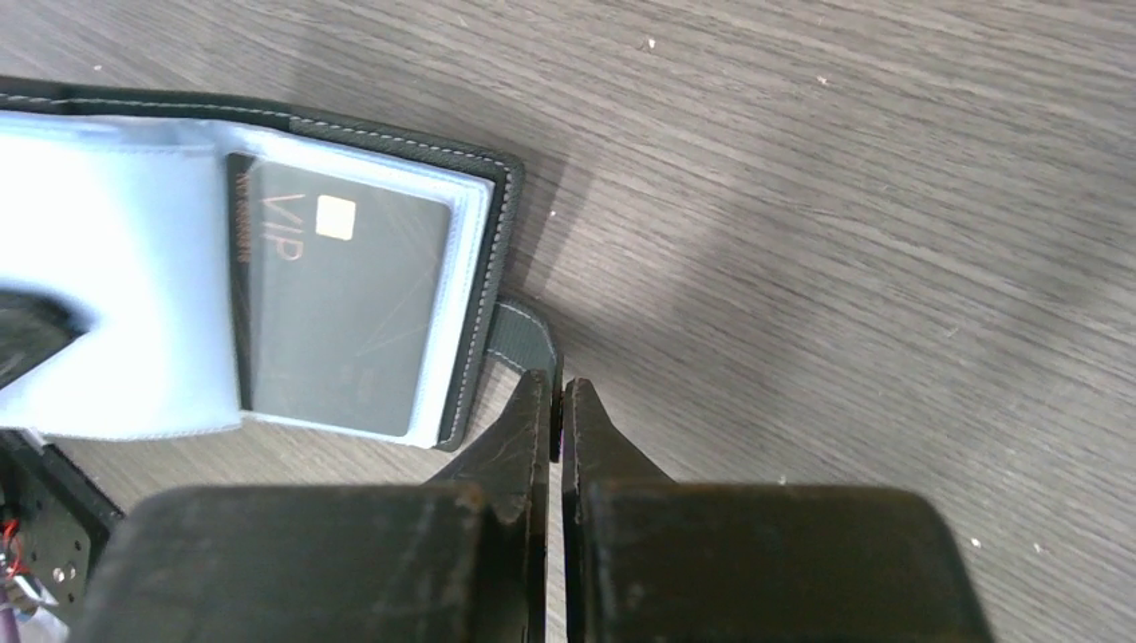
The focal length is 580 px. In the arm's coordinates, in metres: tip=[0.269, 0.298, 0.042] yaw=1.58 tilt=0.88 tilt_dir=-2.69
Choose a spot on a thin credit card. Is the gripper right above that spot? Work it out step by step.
Thin credit card: pixel (336, 247)
Going straight down, the gripper lands at: (601, 371)
Gap right in the image ≈ -0.053 m
Gap up in the image ≈ 0.035 m
Image right, in the arm's axes = (cos(yaw), sin(yaw)) = (cos(1.58), sin(1.58)) = (-0.009, 1.000)
Image up, in the arm's axes = (-sin(yaw), cos(yaw)) = (-1.000, -0.009)
Move = gap right × image right + gap up × image up = -0.053 × (-0.009, 1.000) + 0.035 × (-1.000, -0.009) = (-0.035, -0.053) m
New position = tip + move = (0.269, 0.298) + (-0.035, -0.053) = (0.234, 0.245) m
Length of the move = √((-0.035)² + (-0.053)²) = 0.064 m
Lined up (within 0.02 m)? 0.064 ≥ 0.02, so no
